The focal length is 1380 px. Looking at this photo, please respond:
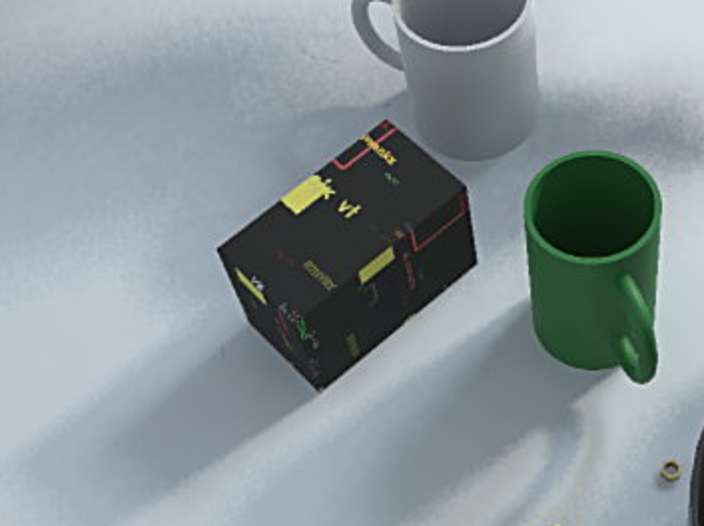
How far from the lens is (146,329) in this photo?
777mm

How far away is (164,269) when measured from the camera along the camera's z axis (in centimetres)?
79.7

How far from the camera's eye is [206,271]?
792mm

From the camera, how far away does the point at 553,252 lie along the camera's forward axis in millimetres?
639

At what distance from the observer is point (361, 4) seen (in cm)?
79.0
